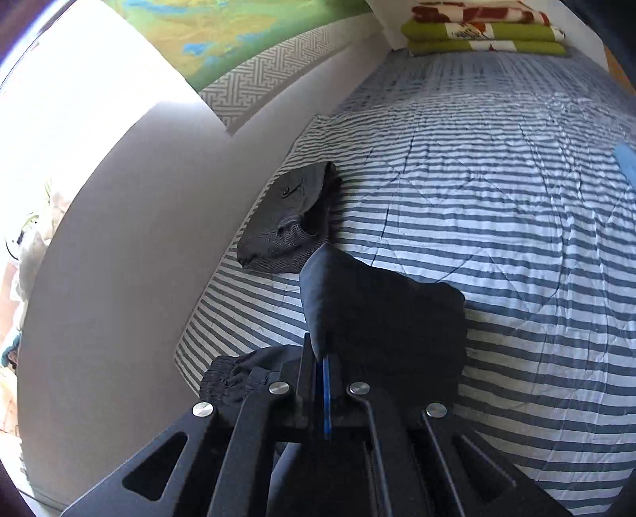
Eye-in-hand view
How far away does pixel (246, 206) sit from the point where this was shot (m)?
roughly 0.628 metres
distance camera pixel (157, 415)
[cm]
roughly 50.3 centimetres
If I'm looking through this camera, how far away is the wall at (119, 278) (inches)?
roughly 16.2 inches
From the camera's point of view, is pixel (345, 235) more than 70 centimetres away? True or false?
false
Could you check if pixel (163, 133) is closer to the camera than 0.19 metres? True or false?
false
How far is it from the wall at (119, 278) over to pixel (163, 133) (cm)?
roughly 34.0 centimetres
